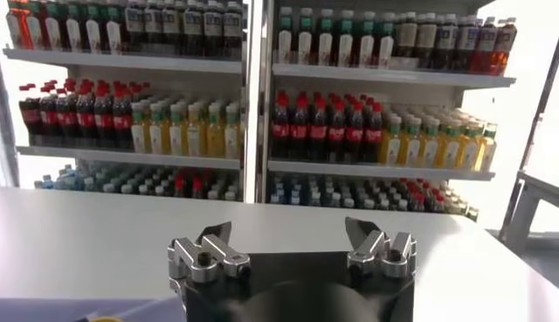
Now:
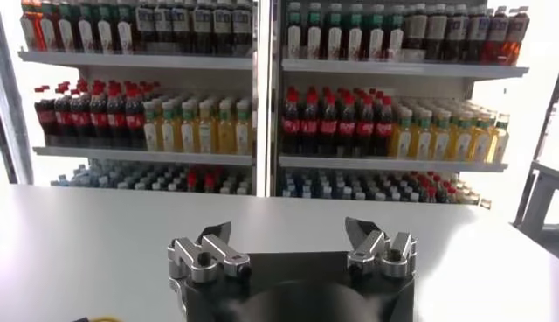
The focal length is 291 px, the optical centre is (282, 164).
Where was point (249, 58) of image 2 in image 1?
[238, 61]
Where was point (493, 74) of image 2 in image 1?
[481, 84]
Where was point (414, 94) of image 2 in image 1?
[405, 101]
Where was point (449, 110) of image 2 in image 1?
[438, 118]
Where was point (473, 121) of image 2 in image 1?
[462, 129]
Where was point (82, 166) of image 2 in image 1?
[68, 167]
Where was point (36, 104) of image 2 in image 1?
[20, 103]
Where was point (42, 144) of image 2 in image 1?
[26, 144]
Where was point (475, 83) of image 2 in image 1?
[465, 92]
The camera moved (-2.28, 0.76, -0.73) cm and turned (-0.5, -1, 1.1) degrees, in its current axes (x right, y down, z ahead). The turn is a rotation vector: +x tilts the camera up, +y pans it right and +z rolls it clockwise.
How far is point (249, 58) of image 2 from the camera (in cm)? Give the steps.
Same point in image 1: (238, 61)
Lens distortion: small
With the camera's turn undone = (238, 61) rotated by (0.5, 1, -1.1) degrees = (241, 59)
Disparity in x = 241 − 249 = -8 px, too small to triangulate
Estimated depth ≈ 102.9 cm
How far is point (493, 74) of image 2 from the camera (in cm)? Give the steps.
Same point in image 1: (481, 84)
Lens distortion: small
With the camera's turn undone = (481, 84) rotated by (0.5, 1, -1.1) degrees = (487, 76)
Disparity in x = 487 − 493 = -6 px, too small to triangulate
Estimated depth ≈ 101.8 cm
